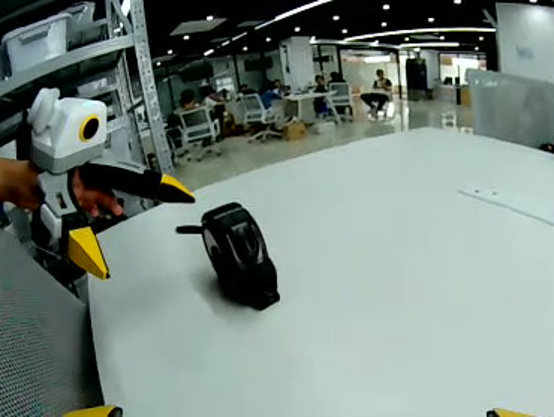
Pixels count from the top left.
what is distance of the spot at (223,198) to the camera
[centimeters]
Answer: Maybe 63.3 centimetres.
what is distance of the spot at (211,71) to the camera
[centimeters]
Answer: Maybe 536.0 centimetres.
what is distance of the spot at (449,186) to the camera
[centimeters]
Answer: Maybe 47.6 centimetres.
